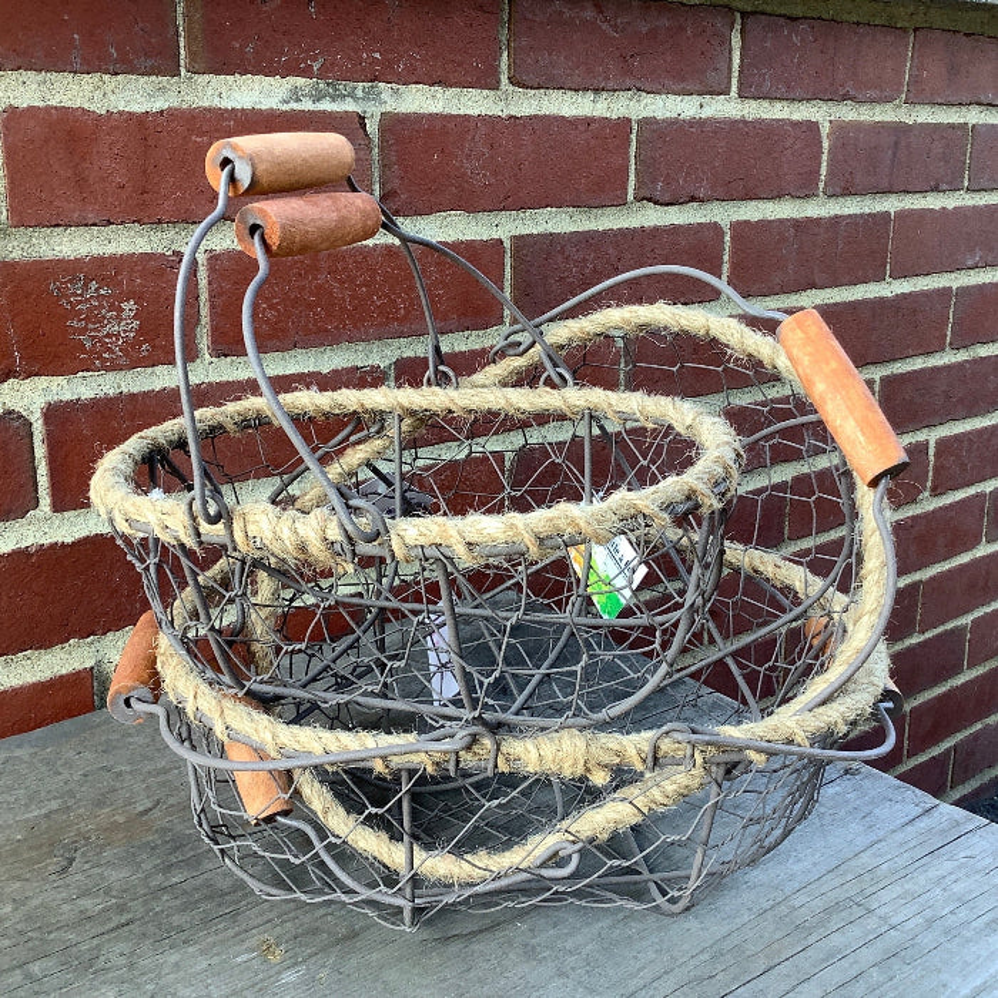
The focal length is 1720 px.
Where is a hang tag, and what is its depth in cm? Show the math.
Position in the image: (439, 662)
Endpoints: (435, 615), (444, 702)
Size in the image = √((444 − 435)² + (702 − 615)²) = 87 px
Physical size ≈ 4.6 cm
Distance = focal length × physical size / size in the image = 1720 × 4.6 / 87 = 90.9 cm
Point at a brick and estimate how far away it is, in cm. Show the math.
Position in the image: (139, 414)
Endpoints: (47, 454), (375, 374)
Size in the image = √((375 − 47)² + (454 − 374)²) = 338 px
Physical size ≈ 17.8 cm
Distance = focal length × physical size / size in the image = 1720 × 17.8 / 338 = 90.6 cm
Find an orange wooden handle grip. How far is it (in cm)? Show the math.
Position in the image: (841, 397)
Endpoints: (791, 315), (888, 475)
Size in the image = √((888 − 791)² + (475 − 315)²) = 187 px
Physical size ≈ 7.6 cm
Distance = focal length × physical size / size in the image = 1720 × 7.6 / 187 = 69.9 cm
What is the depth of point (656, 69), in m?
1.069
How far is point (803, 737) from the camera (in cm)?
68.7
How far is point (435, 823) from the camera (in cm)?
79.8
